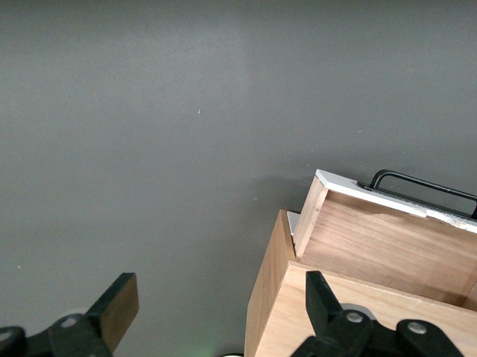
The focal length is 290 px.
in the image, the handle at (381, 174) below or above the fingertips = above
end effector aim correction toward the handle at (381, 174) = right: 211 millimeters, then up: 51 millimeters
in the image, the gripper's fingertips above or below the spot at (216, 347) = above
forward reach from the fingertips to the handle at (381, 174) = 252 millimeters
